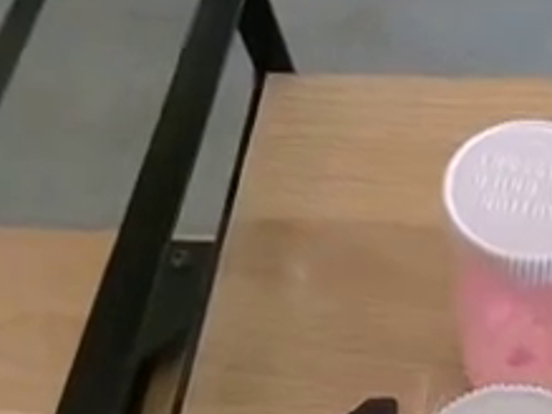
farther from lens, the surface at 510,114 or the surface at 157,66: surface at 157,66
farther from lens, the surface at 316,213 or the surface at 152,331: surface at 316,213
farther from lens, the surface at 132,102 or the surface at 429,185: surface at 132,102
